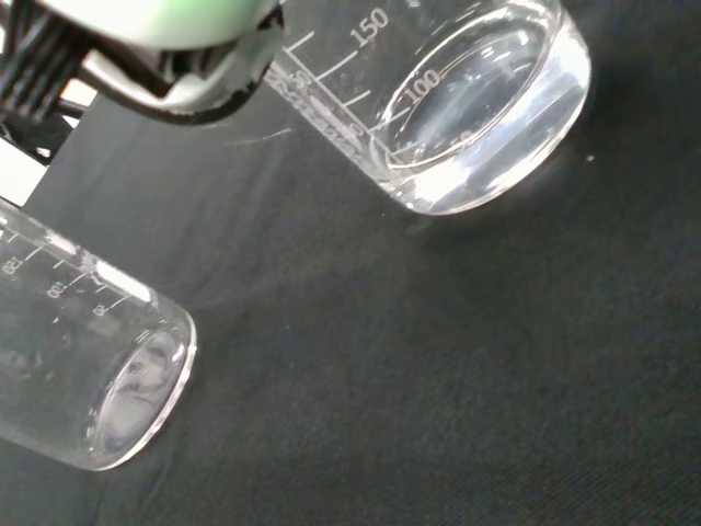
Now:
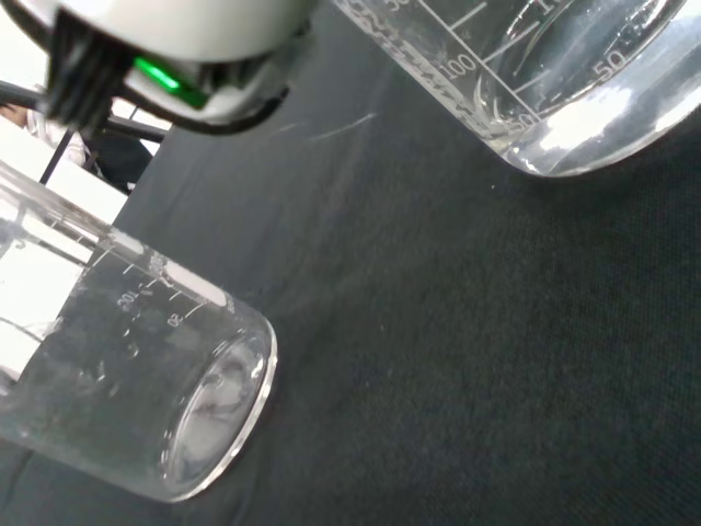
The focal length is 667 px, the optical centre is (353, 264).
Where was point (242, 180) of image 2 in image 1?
[165, 172]
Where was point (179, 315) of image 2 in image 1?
[104, 305]
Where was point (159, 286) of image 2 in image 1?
[87, 281]
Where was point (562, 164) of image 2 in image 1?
[435, 207]
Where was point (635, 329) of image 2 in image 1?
[468, 342]
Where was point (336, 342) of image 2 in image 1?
[248, 336]
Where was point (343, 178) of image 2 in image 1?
[261, 186]
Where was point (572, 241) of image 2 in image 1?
[434, 269]
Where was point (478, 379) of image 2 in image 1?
[358, 374]
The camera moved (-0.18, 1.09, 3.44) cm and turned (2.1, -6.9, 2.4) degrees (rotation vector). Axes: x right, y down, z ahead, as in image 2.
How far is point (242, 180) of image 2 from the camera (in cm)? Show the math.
Match in image 1: (165, 172)
Lens distortion: small
With the camera's turn undone = (165, 172) rotated by (-2.1, 6.9, -2.4) degrees = (247, 205)
Parallax in y = 205 - 180 = 25 px
Pixels from centre = 205 - 264 = -59 px
Depth = (focal length × move down - pixels from centre × move ahead) / parallax = (667 × 1.09 - (-59) × 3.44) / 25 = (727.03 - (-202.96)) / 25 = 929.99 / 25 = 37.2 cm
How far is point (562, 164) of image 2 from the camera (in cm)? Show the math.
Match in image 1: (435, 207)
Lens distortion: small
With the camera's turn undone = (435, 207) rotated by (-2.1, 6.9, -2.4) degrees = (516, 225)
Parallax in y = 225 - 164 = 61 px
Pixels from centre = 225 - 264 = -39 px
Depth = (focal length × move down - pixels from centre × move ahead) / parallax = (667 × 1.09 - (-39) × 3.44) / 61 = (727.03 - (-134.16)) / 61 = 861.19 / 61 = 14.1 cm
